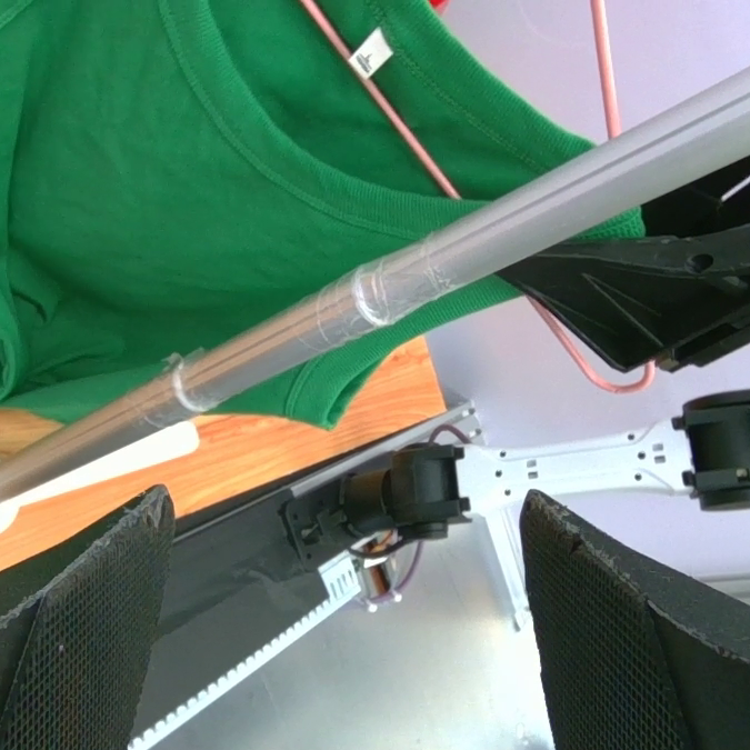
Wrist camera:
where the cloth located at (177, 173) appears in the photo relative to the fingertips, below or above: above
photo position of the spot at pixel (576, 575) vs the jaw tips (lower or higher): lower
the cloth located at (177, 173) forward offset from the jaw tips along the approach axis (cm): 18
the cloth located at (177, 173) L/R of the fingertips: left
